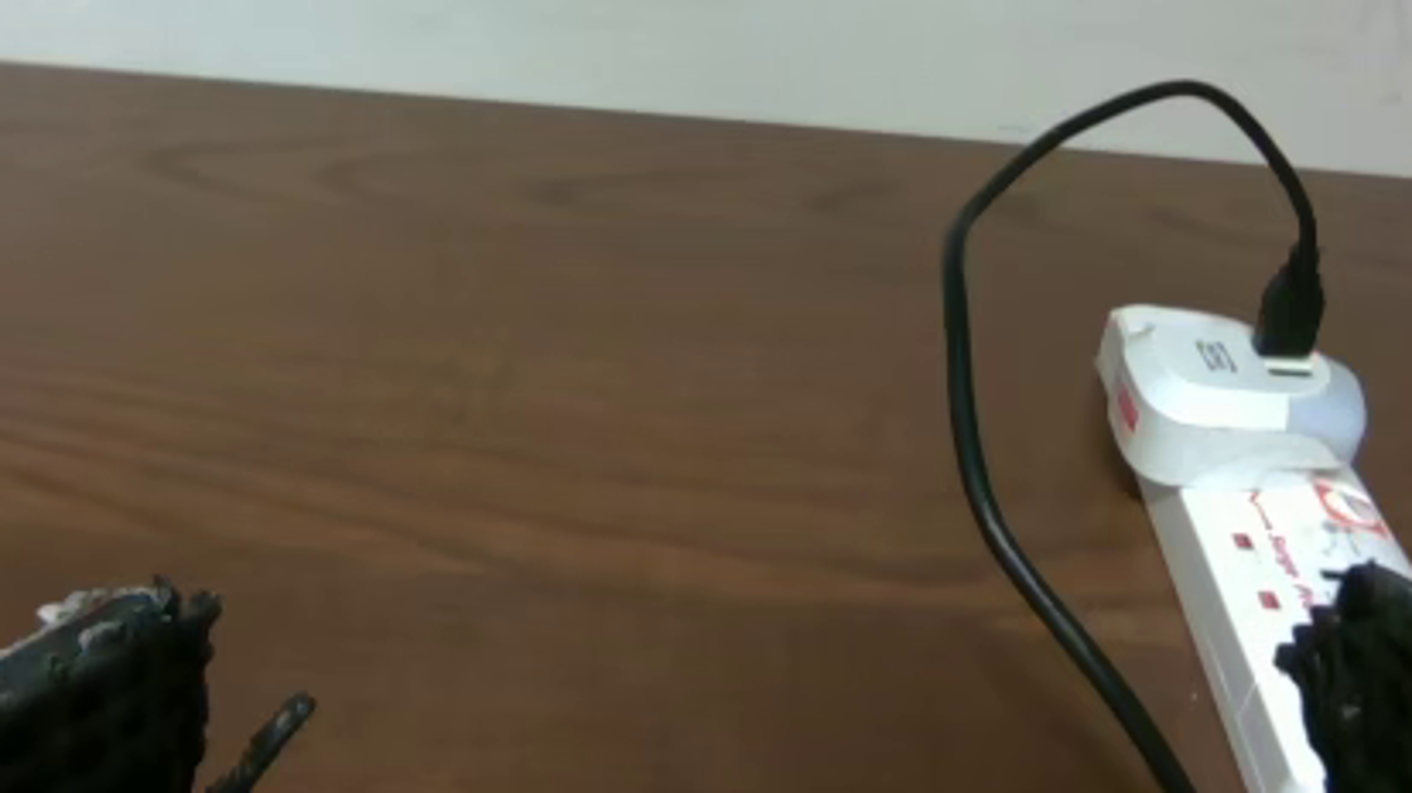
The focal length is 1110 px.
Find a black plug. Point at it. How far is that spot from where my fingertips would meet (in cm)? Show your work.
Where the fingertips would meet: pixel (732, 690), depth ≈ 9.5 cm
Black plug: pixel (1287, 326), depth ≈ 33.6 cm
Forward = object depth - fingertip depth = 33.6 - 9.5 = 24.1 cm
Right of the fingertips ≈ 16.8 cm
Down from the fingertips ≈ -2.1 cm
Distance = √(forward² + right² + down²) = √(24.1² + 16.8² + (-2.1)²) = 29.5 cm
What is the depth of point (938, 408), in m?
0.400
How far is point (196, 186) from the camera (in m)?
0.519
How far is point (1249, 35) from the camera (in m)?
0.573
